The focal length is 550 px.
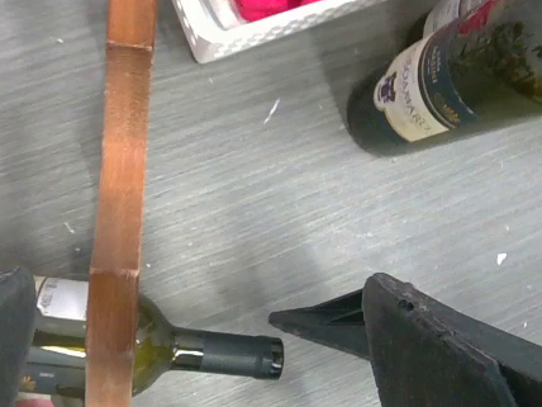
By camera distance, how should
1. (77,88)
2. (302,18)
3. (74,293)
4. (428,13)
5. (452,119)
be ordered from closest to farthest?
(74,293)
(452,119)
(302,18)
(77,88)
(428,13)

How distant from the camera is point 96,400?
177 millimetres

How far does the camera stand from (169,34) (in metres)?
0.434

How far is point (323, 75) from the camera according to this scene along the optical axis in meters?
0.469

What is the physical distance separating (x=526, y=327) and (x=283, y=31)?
0.336 m

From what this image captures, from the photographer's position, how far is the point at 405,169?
48.6cm

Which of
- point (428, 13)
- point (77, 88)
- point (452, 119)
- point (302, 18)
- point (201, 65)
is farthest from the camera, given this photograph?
point (428, 13)

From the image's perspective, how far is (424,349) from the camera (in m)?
0.111

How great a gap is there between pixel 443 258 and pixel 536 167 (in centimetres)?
12.2

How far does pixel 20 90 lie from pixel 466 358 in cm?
39.6

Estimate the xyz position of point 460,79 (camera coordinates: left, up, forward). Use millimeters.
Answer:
(-107, 71, 327)

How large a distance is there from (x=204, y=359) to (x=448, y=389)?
0.273 meters

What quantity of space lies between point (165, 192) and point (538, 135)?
34.2 cm

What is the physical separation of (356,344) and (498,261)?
26.4cm

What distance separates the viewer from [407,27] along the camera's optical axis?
1.615ft

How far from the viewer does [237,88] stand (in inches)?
17.64

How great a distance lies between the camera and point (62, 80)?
0.409m

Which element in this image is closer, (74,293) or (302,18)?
(74,293)

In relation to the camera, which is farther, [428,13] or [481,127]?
[428,13]

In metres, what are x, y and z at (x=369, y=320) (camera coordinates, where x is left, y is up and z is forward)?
(-0.025, -0.031, 0.148)

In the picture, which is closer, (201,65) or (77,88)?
(77,88)

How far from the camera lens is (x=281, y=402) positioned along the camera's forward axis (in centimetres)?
44.6

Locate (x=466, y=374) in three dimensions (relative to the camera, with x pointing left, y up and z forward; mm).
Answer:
(-32, -28, 94)
